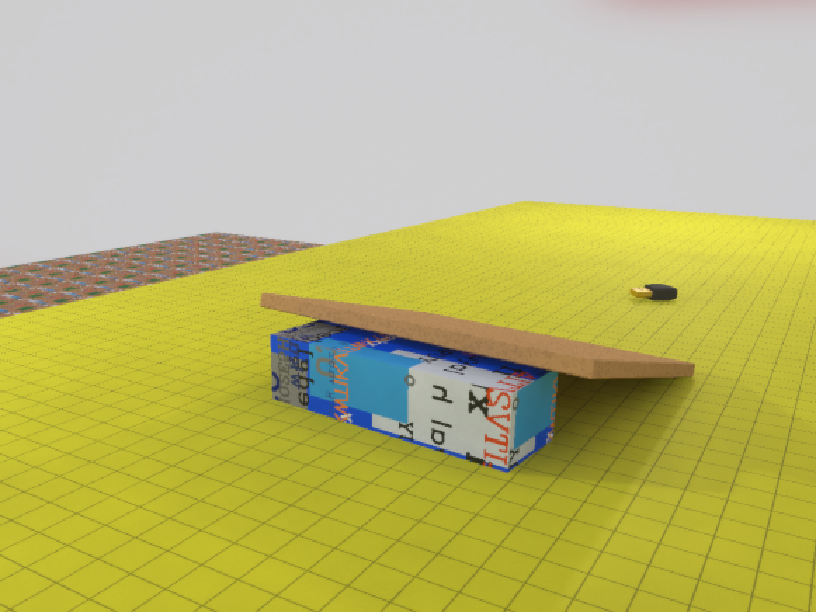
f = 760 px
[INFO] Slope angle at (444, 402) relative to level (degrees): 90
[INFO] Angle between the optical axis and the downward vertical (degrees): 76
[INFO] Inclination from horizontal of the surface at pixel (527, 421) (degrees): 90
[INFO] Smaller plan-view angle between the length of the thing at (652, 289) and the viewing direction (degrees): 81
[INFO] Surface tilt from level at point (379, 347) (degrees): 0
